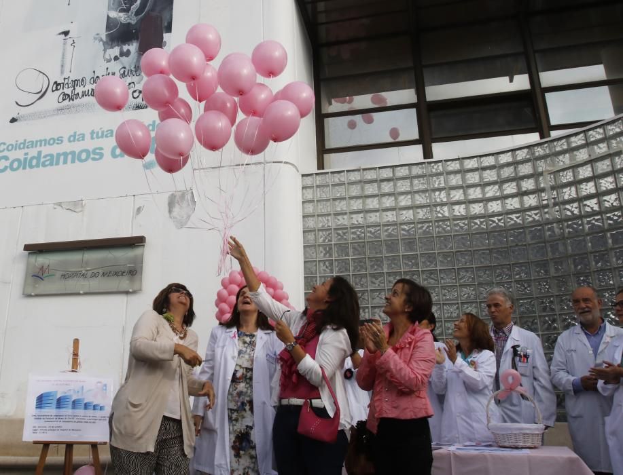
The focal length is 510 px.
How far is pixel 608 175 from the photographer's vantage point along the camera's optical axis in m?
4.64

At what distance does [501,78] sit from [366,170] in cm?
232

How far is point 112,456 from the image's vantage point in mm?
2506

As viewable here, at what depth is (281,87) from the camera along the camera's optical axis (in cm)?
545

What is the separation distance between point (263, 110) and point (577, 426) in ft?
10.5

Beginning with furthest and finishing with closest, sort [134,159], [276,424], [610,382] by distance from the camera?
[134,159]
[610,382]
[276,424]

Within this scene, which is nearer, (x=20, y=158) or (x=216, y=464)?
(x=216, y=464)

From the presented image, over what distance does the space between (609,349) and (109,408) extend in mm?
3515

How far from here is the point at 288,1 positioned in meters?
5.96

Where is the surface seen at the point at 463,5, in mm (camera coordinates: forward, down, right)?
(6531, -2994, 1958)

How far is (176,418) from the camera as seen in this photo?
263 cm

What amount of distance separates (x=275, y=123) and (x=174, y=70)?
86 centimetres

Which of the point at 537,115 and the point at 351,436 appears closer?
the point at 351,436

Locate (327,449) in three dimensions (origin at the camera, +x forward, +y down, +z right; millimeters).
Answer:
(2172, 908, 67)

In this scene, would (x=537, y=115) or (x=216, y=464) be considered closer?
(x=216, y=464)

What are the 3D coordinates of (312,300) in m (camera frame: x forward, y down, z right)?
(2.53, 0.31, 0.01)

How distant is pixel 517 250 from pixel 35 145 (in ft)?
18.5

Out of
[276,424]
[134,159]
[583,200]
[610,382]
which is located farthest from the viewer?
[134,159]

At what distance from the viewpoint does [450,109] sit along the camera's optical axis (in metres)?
6.44

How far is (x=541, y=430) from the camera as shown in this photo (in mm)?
2471

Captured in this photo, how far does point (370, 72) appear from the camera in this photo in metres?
6.80

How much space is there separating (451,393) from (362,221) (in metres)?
2.44

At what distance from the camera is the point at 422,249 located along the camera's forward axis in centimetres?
527
